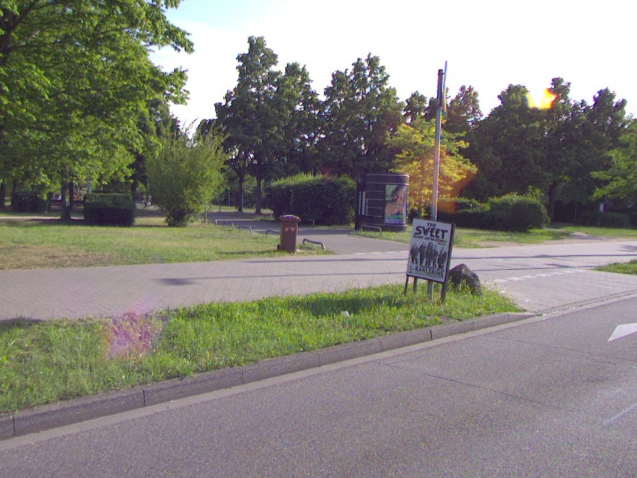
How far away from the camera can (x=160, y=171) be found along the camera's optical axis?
27363 mm

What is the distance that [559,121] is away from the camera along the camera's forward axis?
59.9 meters

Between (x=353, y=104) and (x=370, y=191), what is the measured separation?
23.5m

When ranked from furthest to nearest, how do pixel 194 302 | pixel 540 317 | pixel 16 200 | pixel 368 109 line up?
pixel 368 109 → pixel 16 200 → pixel 540 317 → pixel 194 302

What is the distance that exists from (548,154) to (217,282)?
5238 centimetres

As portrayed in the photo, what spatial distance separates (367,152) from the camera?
5405 centimetres

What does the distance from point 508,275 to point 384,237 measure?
1031 centimetres

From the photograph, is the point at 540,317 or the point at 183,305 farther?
the point at 540,317

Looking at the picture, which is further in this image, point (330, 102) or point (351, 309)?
point (330, 102)

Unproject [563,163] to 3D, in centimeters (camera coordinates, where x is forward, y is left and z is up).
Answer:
(5587, -2120, 643)

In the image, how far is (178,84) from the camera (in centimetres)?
1260

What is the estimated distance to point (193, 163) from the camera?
27611 mm

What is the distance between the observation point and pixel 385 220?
27943 mm

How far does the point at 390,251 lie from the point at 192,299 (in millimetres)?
9845

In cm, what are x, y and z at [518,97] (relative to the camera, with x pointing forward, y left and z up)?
(5537, -1741, 1201)

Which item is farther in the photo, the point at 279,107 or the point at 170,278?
the point at 279,107

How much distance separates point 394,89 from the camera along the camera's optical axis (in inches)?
2294

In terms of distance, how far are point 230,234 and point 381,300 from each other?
14.3 metres

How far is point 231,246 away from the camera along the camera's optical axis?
15567mm

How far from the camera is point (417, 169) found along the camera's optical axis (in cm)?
3596

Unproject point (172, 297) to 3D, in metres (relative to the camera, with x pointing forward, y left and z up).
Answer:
(8.07, 1.99, -0.77)

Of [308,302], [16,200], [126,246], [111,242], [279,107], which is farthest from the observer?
[279,107]

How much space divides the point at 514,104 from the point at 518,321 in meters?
49.5
